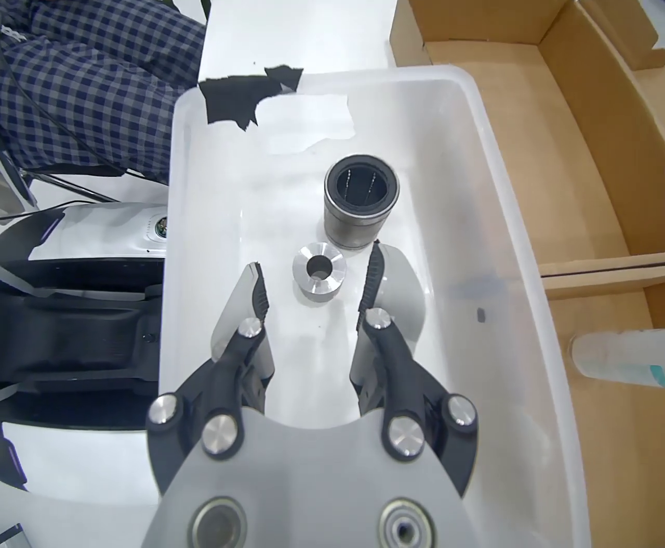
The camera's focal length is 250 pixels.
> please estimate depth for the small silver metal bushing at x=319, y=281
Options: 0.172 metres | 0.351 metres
0.172 metres
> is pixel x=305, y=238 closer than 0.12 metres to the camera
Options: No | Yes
No
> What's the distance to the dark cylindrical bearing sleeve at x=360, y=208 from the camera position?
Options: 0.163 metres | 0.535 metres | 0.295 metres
0.163 metres
